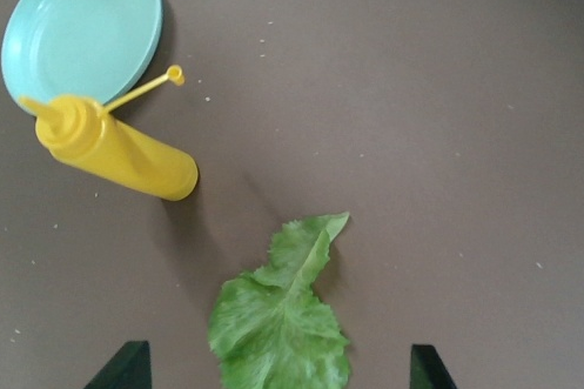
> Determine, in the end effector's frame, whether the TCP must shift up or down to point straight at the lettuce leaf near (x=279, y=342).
down
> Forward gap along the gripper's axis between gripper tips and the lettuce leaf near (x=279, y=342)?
188 mm
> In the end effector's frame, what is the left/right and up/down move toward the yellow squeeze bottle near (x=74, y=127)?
left: 149 mm / up: 84 mm
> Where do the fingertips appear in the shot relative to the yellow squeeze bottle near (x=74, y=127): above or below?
below
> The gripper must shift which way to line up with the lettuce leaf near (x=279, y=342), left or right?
left
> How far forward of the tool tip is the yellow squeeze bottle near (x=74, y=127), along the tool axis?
153 mm
